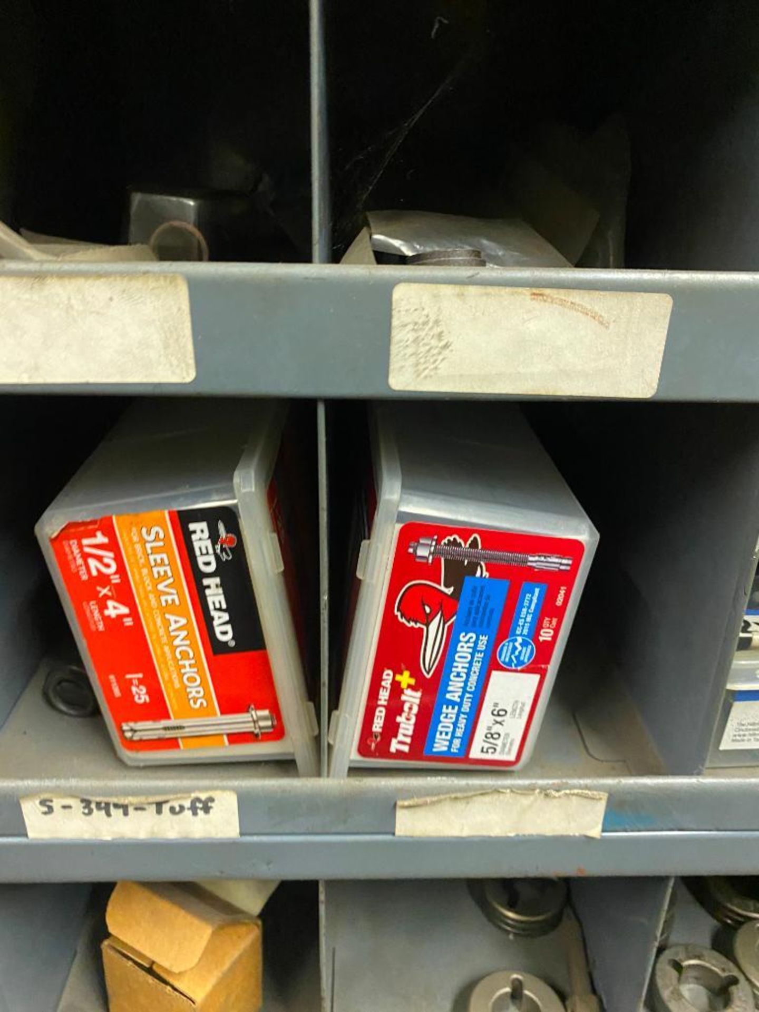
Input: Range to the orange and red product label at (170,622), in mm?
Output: 416mm
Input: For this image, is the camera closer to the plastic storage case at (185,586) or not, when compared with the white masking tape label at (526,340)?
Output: no
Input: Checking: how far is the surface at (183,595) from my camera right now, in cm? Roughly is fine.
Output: 41cm
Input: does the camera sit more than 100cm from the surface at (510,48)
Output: no
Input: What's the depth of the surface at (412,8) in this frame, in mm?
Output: 608mm
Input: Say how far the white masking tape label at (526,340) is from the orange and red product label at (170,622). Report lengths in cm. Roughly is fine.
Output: 19cm
